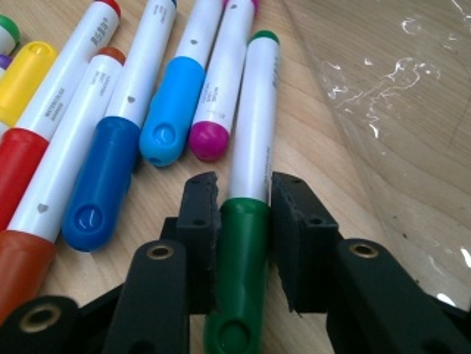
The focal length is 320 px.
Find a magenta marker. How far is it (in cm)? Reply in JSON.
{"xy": [212, 123], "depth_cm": 11.7}
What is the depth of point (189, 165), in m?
0.125
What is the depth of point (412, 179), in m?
0.122
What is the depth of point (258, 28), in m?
0.168
